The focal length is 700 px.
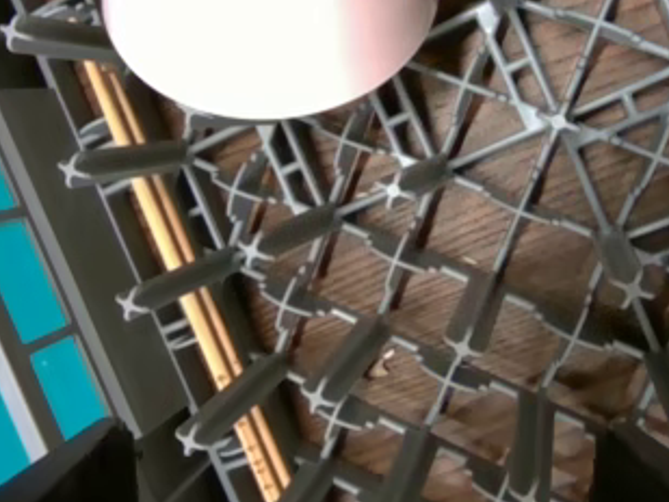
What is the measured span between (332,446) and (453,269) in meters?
0.104

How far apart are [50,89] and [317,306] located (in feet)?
0.533

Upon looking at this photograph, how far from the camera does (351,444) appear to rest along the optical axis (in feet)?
1.112

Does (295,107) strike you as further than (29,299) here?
No

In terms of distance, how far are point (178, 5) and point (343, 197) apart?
12.8cm

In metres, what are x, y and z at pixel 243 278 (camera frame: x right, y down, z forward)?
(-0.042, 0.012, 0.335)

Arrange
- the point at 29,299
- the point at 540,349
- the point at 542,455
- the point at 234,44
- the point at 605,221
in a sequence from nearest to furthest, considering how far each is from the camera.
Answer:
1. the point at 234,44
2. the point at 542,455
3. the point at 605,221
4. the point at 540,349
5. the point at 29,299

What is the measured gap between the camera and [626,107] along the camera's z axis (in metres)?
0.264

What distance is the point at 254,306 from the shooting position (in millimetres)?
338

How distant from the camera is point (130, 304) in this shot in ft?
0.827

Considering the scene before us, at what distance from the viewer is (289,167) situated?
0.308 metres

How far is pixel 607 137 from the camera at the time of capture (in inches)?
10.44

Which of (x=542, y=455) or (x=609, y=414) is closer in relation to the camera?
(x=542, y=455)

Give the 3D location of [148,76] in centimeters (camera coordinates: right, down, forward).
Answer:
(-6.0, -5.7, 22.7)

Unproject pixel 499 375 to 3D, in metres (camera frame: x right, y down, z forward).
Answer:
(0.073, 0.054, 0.311)

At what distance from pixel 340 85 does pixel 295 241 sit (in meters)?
0.072

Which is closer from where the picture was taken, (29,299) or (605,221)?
(605,221)

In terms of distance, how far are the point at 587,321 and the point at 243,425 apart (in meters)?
0.154

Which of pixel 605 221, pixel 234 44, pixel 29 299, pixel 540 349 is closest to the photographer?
pixel 234 44

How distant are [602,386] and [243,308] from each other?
165 millimetres

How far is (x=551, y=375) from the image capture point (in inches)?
11.82

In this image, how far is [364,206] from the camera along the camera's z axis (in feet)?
1.008

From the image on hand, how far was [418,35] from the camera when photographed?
0.742ft
